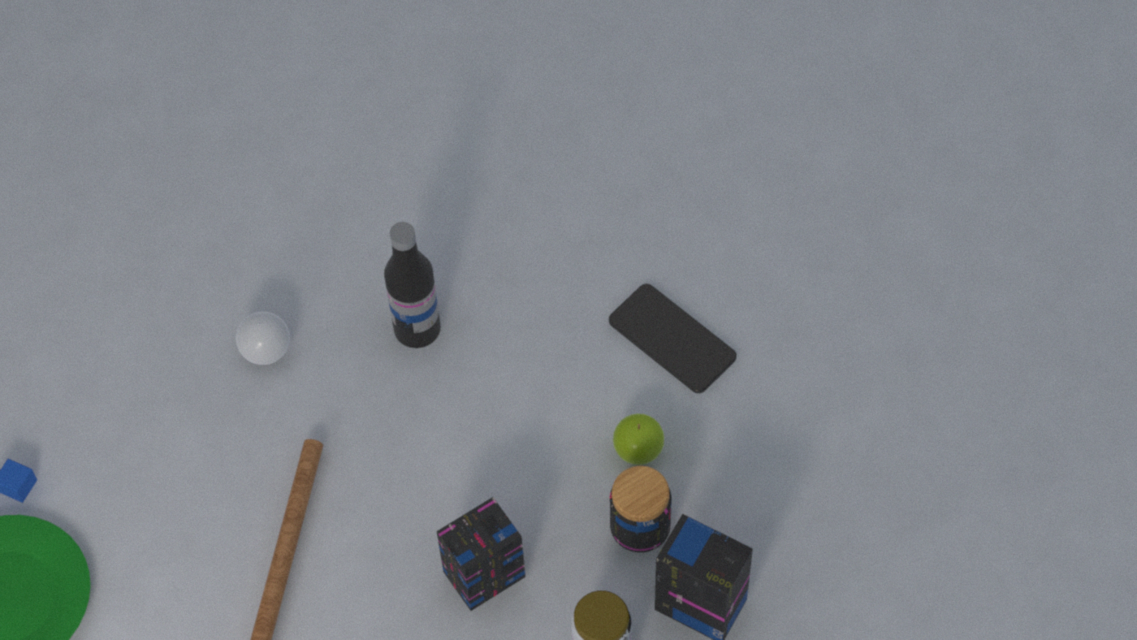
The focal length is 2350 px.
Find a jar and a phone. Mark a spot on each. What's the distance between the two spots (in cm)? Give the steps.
Jar: pixel (601, 617), depth ≈ 266.8 cm
Phone: pixel (672, 338), depth ≈ 296.5 cm
Gap in the image plane ≈ 32.8 cm
Depth gap = 296.5 - 266.8 = 29.7 cm
Distance = √(gap in the image plane² + depth gap²) = √(32.8² + 29.7²) = 44.2 cm
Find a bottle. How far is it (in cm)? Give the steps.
Location: (411, 290)
Edges: (387, 288), (434, 280)
Size in pixels = √((434 - 387)² + (288 - 280)²) = 48 px
True size ≈ 5.8 cm
Distance = focal length × true size / size in pixels = 2350 × 5.8 / 48 = 284.0 cm
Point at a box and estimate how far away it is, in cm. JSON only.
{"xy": [482, 553], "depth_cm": 270.3}
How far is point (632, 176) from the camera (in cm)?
309.4
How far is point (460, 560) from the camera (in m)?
2.700
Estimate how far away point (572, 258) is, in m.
3.035
